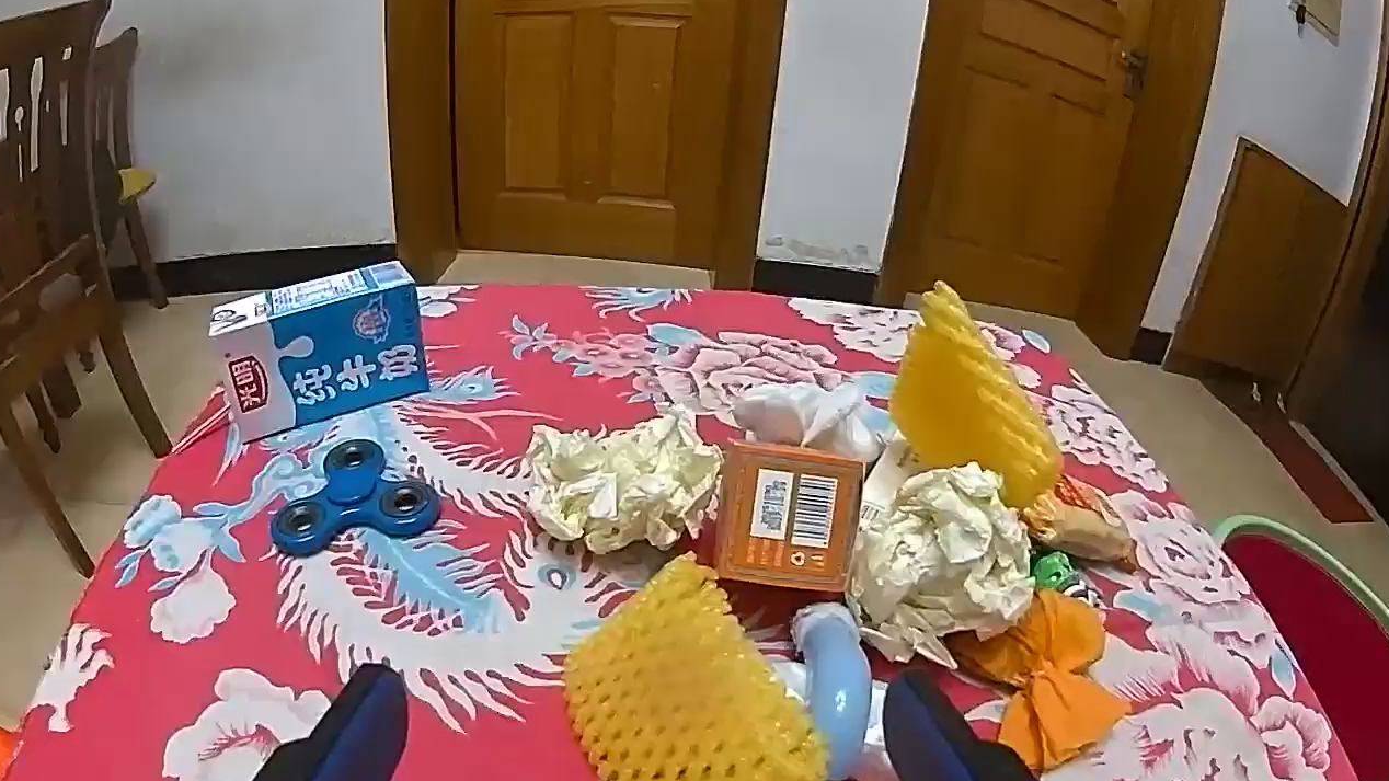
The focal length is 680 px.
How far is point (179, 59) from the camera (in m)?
1.264
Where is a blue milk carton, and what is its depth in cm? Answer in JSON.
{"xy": [313, 351], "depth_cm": 29.8}
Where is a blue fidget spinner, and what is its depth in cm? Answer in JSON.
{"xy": [356, 500], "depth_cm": 25.9}
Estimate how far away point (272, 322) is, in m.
0.275
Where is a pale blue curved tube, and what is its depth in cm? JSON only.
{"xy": [824, 633], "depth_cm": 19.9}
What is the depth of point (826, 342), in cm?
41.6
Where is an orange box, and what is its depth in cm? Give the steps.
Location: (788, 504)
Edges: (777, 585), (794, 447)
Span in the image = √((794 − 777)² + (585 − 447)²) = 139 px
Real span ≈ 4.4 cm
Depth = focal length × real span / span in the image = 680 × 4.4 / 139 = 21.5 cm
